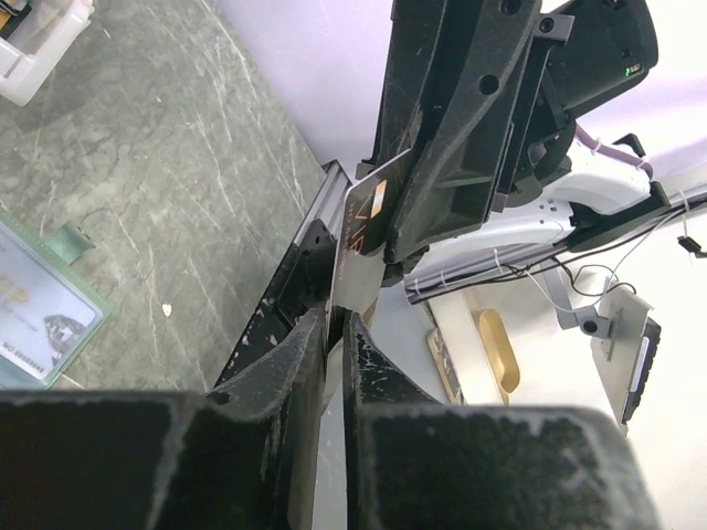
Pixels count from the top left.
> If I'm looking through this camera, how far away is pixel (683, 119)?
around 666 millimeters
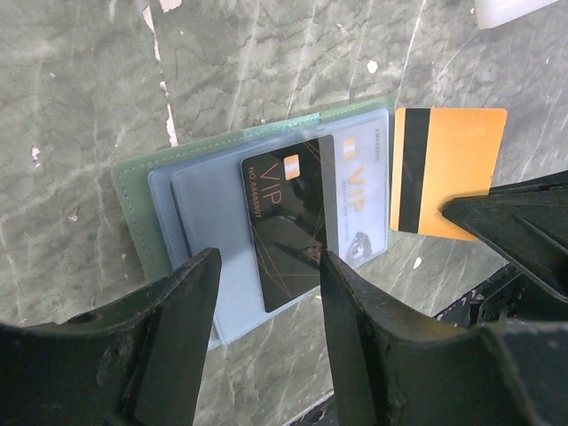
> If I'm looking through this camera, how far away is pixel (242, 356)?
around 201 millimeters
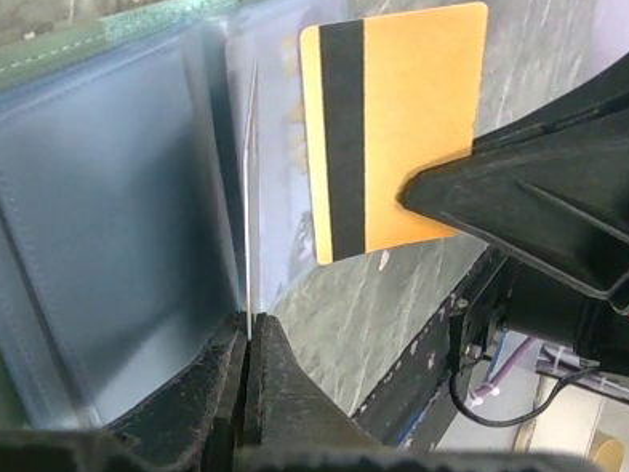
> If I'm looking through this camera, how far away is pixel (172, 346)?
around 160 millimeters
